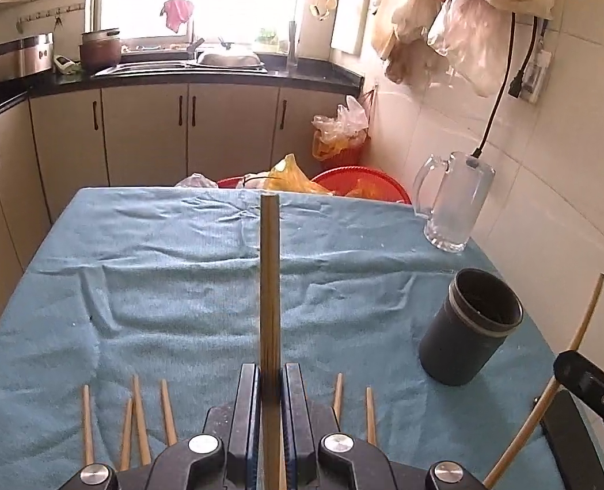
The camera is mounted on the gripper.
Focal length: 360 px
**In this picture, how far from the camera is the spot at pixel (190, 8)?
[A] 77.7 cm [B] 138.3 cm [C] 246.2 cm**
B

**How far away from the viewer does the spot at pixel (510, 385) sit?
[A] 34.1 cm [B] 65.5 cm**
A

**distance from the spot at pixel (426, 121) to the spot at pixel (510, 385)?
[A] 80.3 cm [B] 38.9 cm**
A

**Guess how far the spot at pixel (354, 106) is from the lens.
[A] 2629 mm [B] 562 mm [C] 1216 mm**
C

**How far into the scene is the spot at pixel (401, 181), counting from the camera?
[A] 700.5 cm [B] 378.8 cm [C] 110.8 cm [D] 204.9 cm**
C

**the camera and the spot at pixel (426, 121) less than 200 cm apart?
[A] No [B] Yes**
B

